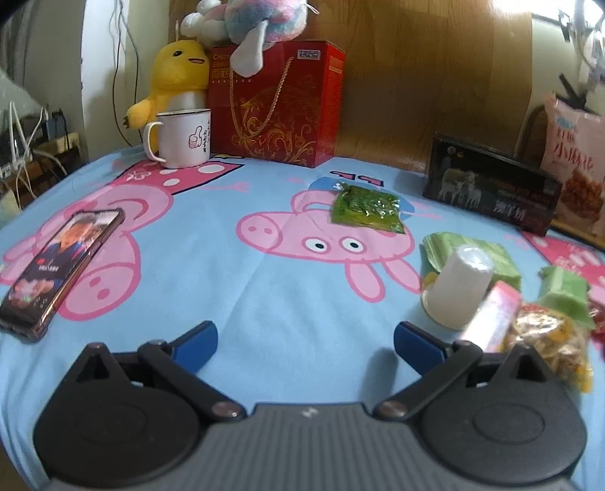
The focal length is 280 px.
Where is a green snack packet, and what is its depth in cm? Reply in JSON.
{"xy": [358, 205], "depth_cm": 28.6}
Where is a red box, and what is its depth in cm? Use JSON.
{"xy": [299, 133], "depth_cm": 40.1}
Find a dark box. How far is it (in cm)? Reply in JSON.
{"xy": [469, 176], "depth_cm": 30.8}
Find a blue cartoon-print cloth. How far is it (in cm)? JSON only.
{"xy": [234, 243], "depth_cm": 22.6}
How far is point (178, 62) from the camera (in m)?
0.345
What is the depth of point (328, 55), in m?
0.325
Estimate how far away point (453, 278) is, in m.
0.160
